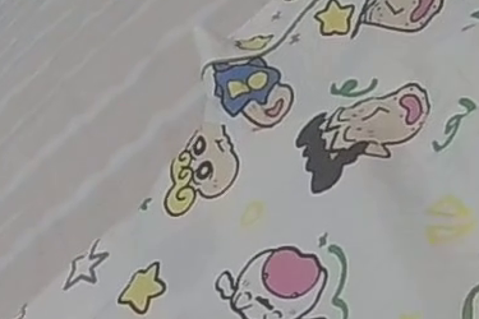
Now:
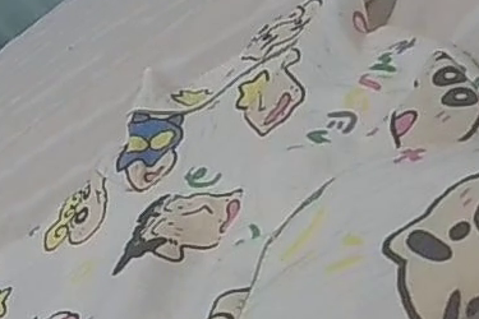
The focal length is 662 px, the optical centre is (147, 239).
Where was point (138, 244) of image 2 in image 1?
[334, 157]
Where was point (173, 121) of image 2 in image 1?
[256, 64]
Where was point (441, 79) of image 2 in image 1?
out of view
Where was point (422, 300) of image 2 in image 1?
out of view
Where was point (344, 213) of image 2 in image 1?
out of view
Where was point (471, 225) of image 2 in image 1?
out of view
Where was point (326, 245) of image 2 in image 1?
out of view
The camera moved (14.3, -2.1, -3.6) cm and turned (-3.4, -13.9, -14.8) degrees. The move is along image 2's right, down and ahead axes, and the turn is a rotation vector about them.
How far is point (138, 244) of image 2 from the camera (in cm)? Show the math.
In image 1: (334, 157)
Lens distortion: small
Corrected for the turn = (334, 157) rotated by (3.4, 13.9, 14.8) degrees = (547, 185)
Parallax in x = 547 − 138 = 409 px
Pixels from centre = 547 − 147 = 400 px
Depth = (focal length × move right − pixels from centre × move ahead) ÷ parallax = (662 × 14.3 − 400 × (-3.6)) ÷ 409 = (9466.6 − (-1440)) ÷ 409 = 10906.6 ÷ 409 = 26.7 cm
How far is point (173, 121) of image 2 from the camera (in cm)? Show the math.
In image 1: (256, 64)
Lens distortion: small
Corrected for the turn = (256, 64) rotated by (3.4, 13.9, 14.8) degrees = (486, 64)
Parallax in x = 486 − 173 = 313 px
Pixels from centre = 486 − 147 = 339 px
Depth = (focal length × move right − pixels from centre × move ahead) ÷ parallax = (662 × 14.3 − 339 × (-3.6)) ÷ 313 = (9466.6 − (-1220.4)) ÷ 313 = 10687 ÷ 313 = 34.1 cm
